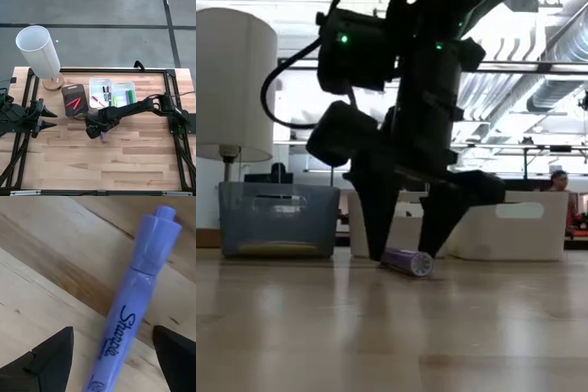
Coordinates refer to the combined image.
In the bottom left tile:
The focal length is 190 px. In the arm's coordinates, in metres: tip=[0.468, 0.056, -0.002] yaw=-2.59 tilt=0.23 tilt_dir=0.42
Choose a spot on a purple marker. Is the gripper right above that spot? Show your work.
Purple marker: at (127, 315)
Spot straight below the gripper: (116, 333)
Error right in the picture ~ 0.007 m
Error up in the picture ~ 0.017 m
Picture right, in the arm's axes = (cos(yaw), sin(yaw)) = (cos(-2.59), sin(-2.59)) = (-0.852, -0.524)
Picture up, in the arm's axes = (-sin(yaw), cos(yaw)) = (0.524, -0.852)
Move = error right * picture right + error up * picture up = 0.007 * (-0.852, -0.524) + 0.017 * (0.524, -0.852) = (0.003, -0.018) m
New position = tip + move = (0.468, 0.056) + (0.003, -0.018) = (0.471, 0.038) m
Distance to move = sqrt(0.003**2 + (-0.018)**2) = 0.018 m
Lined up (within 0.02 m)? 0.018 < 0.02, so yes
